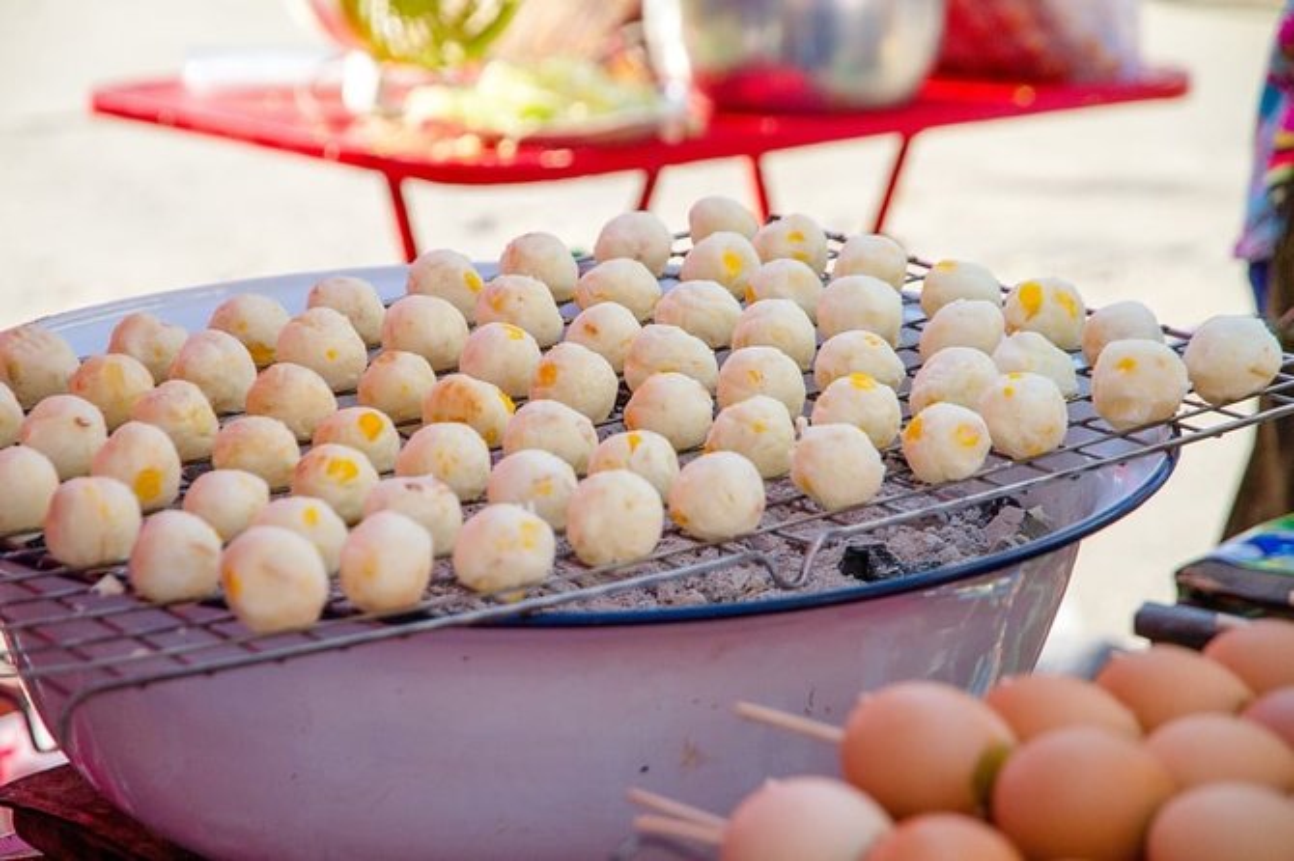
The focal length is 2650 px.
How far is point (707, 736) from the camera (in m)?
0.941
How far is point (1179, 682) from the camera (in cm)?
84.2
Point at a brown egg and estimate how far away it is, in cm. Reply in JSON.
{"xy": [924, 748], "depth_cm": 79.4}
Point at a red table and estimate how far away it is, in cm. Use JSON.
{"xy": [564, 163], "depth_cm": 190.2}
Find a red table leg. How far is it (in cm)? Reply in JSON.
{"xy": [893, 182], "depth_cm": 232.7}
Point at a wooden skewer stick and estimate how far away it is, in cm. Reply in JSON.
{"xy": [790, 722], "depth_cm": 82.4}
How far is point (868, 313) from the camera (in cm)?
117.4
